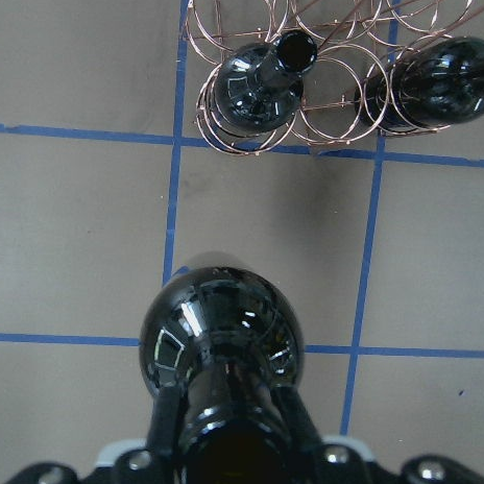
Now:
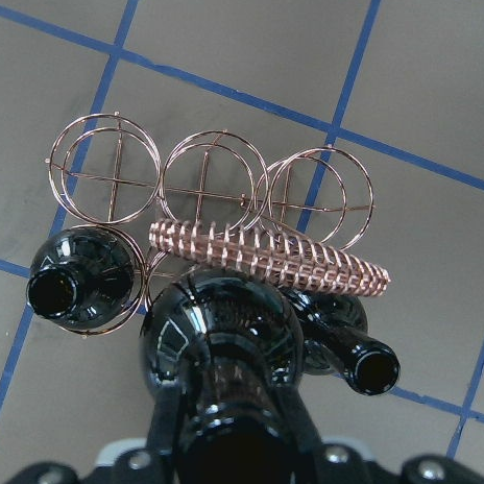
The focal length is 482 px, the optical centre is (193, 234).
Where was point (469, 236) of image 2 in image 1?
out of view
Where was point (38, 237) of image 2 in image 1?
[166, 105]
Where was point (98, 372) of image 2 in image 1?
[246, 211]
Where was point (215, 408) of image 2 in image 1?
moved
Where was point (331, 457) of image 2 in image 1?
on the gripper
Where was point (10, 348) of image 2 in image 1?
[168, 209]
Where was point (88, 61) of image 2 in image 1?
out of view
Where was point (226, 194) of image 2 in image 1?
[320, 24]
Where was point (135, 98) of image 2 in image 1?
out of view
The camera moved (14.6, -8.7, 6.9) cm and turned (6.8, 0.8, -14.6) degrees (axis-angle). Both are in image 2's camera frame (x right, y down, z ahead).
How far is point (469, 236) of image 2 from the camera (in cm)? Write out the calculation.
In image 1: out of view, so can't triangulate
Estimated depth ~ 51.0 cm
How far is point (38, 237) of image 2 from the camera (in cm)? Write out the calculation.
In image 1: (166, 105)
Lens distortion: small
Corrected for the turn = (166, 105) rotated by (-6.8, -0.8, 14.6) degrees = (186, 161)
Disparity in x = 186 - 38 = 148 px
Pixels from centre = 186 - 193 = -7 px
Depth = (focal length * move right - pixels from centre * move ahead) / disparity = (482 * 14.6 - (-7) * 6.9) / 148 = (7037.2 - (-48.3)) / 148 = 7085.5 / 148 = 47.9 cm
